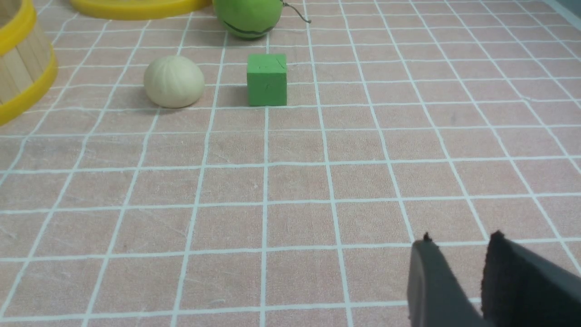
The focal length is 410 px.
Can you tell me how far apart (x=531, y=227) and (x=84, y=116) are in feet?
1.21

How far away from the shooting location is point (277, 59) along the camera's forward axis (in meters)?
0.38

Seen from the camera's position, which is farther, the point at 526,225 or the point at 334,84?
the point at 334,84

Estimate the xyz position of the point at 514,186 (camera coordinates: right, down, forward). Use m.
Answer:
(0.160, 0.011, 0.307)

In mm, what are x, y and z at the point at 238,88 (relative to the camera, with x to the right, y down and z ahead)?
(-59, -81, 404)

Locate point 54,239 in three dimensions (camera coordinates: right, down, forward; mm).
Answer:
(-159, 44, 269)

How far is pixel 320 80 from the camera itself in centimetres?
41.6

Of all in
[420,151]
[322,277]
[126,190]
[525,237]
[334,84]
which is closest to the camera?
[322,277]

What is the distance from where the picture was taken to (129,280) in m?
0.25

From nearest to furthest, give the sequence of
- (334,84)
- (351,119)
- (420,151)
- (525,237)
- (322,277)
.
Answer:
(322,277) → (525,237) → (420,151) → (351,119) → (334,84)

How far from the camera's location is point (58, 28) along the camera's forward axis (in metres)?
0.50

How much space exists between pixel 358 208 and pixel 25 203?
0.23 m

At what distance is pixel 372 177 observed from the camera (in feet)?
1.03

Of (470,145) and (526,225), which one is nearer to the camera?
(526,225)

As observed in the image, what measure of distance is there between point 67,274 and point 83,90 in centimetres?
21.4

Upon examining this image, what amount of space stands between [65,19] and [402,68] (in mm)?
418

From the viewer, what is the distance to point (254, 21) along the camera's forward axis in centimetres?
44.6

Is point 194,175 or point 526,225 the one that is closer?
point 526,225

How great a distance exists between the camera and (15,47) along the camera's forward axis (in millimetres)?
353

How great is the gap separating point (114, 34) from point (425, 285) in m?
0.50

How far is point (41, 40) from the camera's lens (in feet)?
1.31

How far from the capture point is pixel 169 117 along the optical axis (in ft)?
1.21

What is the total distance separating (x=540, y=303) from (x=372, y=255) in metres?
0.18
